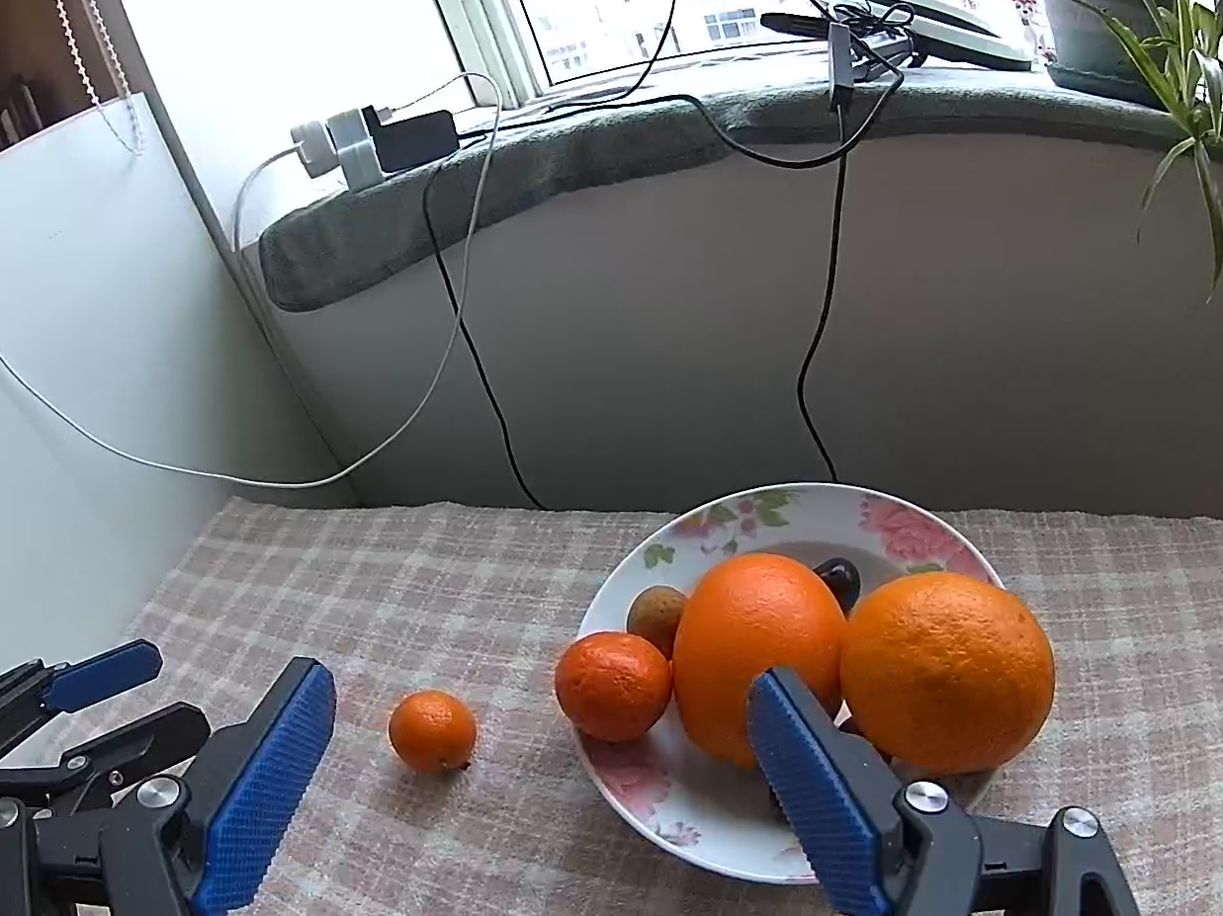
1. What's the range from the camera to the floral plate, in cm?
23.1cm
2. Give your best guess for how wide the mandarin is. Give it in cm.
4.0cm
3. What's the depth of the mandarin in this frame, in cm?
19.0cm
